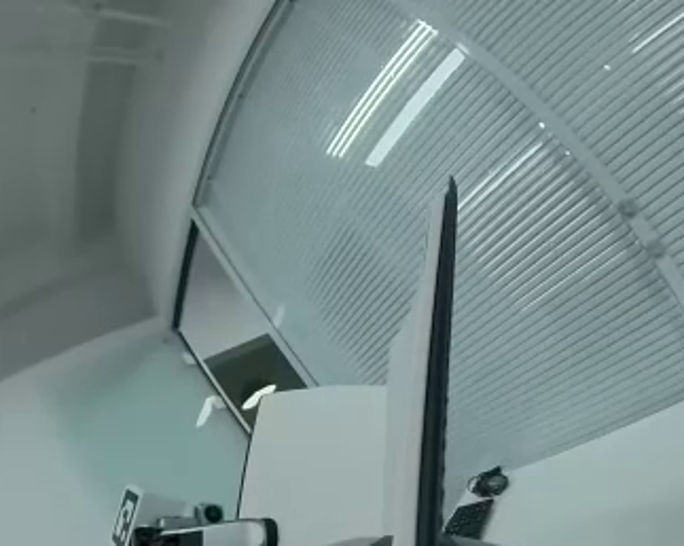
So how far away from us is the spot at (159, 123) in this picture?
Approximately 6.5 ft.

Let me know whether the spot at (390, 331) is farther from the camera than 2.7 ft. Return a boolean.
True

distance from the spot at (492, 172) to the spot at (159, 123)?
Approximately 6.7 ft.

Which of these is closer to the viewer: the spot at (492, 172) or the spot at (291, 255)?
The spot at (492, 172).

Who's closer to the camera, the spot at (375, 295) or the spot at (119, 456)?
The spot at (375, 295).

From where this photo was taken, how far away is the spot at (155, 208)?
Approximately 7.1 ft.

